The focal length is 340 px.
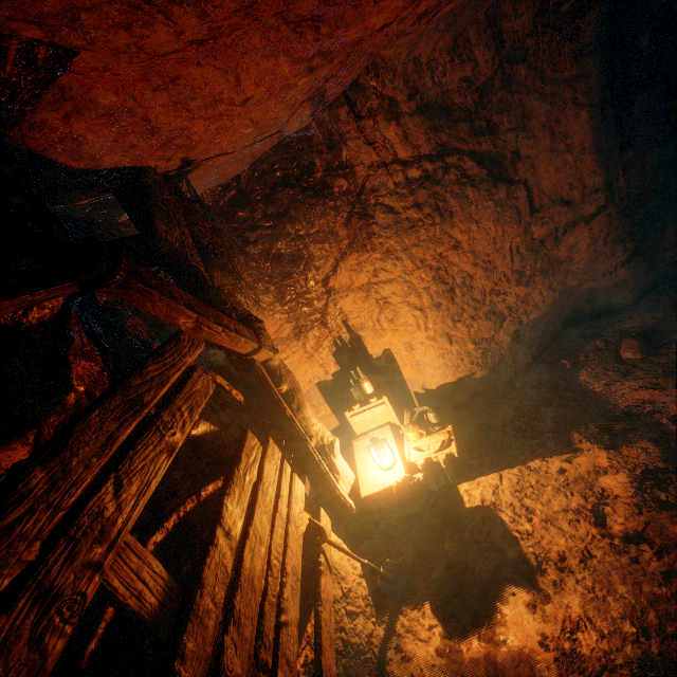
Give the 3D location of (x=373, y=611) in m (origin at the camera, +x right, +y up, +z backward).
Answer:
(0.35, -2.71, -3.35)

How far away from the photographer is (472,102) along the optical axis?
4.11 meters

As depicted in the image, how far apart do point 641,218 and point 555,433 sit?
3506 millimetres

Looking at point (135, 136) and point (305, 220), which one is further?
point (305, 220)

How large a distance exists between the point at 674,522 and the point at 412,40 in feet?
15.8

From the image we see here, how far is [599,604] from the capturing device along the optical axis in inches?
104

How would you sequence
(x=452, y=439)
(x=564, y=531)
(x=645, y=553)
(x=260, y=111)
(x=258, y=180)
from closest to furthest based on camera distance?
(x=260, y=111) < (x=645, y=553) < (x=564, y=531) < (x=452, y=439) < (x=258, y=180)

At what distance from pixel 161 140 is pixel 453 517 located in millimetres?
4496

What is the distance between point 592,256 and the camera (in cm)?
525

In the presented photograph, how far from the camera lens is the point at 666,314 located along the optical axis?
16.9 ft

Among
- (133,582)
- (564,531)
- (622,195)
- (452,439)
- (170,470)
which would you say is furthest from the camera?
(622,195)

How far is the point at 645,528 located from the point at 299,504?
3035mm

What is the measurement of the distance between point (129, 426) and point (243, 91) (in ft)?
6.98

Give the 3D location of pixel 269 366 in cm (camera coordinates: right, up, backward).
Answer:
(-74, -30, -360)

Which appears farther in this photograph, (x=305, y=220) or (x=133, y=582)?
(x=305, y=220)

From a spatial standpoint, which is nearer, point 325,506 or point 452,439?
point 325,506

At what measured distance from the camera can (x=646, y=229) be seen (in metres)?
5.06

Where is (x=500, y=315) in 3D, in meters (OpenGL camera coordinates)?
(2.56, 0.36, -5.33)

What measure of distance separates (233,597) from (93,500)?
1.02m

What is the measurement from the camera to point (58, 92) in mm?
1519

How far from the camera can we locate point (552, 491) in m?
3.54

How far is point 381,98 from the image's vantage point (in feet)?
11.7

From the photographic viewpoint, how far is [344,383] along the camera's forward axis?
18.9 ft
